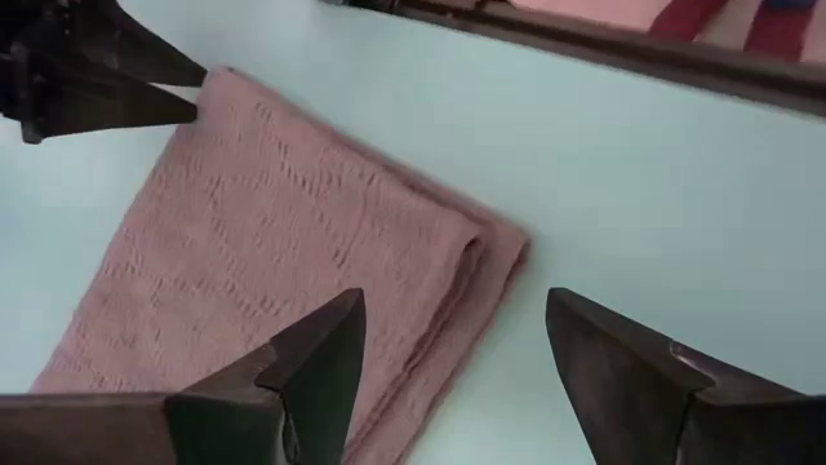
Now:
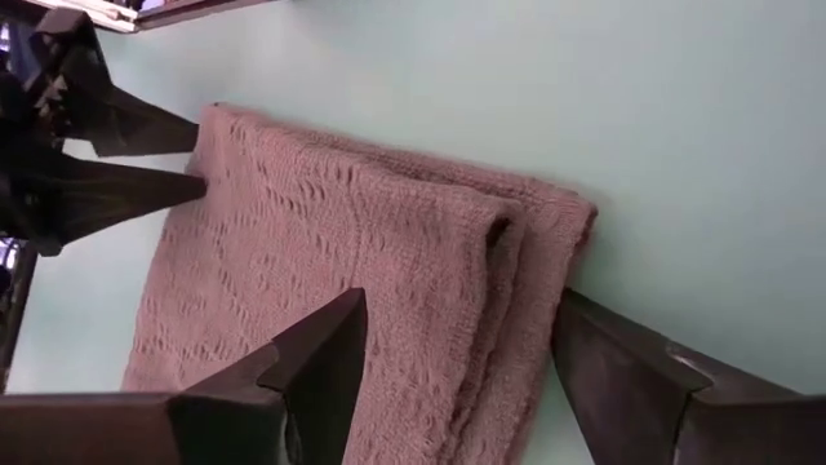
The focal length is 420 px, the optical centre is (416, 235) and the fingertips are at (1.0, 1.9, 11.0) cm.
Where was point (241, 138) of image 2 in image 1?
[266, 117]
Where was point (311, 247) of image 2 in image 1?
[313, 219]
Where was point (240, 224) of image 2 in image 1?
[241, 184]
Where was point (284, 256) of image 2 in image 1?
[284, 221]
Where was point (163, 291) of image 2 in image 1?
[144, 223]
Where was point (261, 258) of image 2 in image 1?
[259, 218]
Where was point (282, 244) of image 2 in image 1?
[283, 211]
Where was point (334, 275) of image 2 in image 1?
[331, 246]
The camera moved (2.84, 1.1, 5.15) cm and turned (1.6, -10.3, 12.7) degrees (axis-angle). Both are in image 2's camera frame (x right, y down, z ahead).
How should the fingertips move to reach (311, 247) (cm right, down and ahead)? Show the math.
Match in image 1: (313, 219)
Lens distortion: small
Corrected for the turn = (313, 219) rotated by (-1.6, 10.3, -12.7) degrees = (390, 245)
Disparity in x = 390 - 311 = 79 px
Pixels from centre = 390 - 416 = -26 px
Depth = (focal length * move right - pixels from centre * move ahead) / disparity = (420 * 2.84 - (-26) * 5.15) / 79 = (1192.8 - (-133.9)) / 79 = 1326.7 / 79 = 16.8 cm
Right of the camera = (x - centre x) * depth / focal length = (311 - 416) * 16.8 / 420 = -4.2 cm
Down from the camera = (y - centre y) * depth / focal length = (247 - 235) * 16.8 / 420 = 0.5 cm
Offset = (right, down, depth) - fingertips = (-4.2, 0.5, 16.8) - (1.0, 1.9, 11.0) = (-5.2, -1.4, 5.8) cm
Between the fingers? no
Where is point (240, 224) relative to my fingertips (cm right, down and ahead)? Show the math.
Match in image 1: (241, 184)
Lens distortion: small
Corrected for the turn = (241, 184) rotated by (-1.6, 10.3, -12.7) degrees = (319, 228)
Disparity in x = 319 - 240 = 79 px
Pixels from centre = 319 - 416 = -97 px
Depth = (focal length * move right - pixels from centre * move ahead) / disparity = (420 * 2.84 - (-97) * 5.15) / 79 = (1192.8 - (-499.55)) / 79 = 1692.35 / 79 = 21.4 cm
Right of the camera = (x - centre x) * depth / focal length = (240 - 416) * 21.4 / 420 = -9.0 cm
Down from the camera = (y - centre y) * depth / focal length = (224 - 235) * 21.4 / 420 = -0.6 cm
Offset = (right, down, depth) - fingertips = (-9.0, -0.6, 21.4) - (1.0, 1.9, 11.0) = (-10.0, -2.5, 10.4) cm
Between the fingers? no
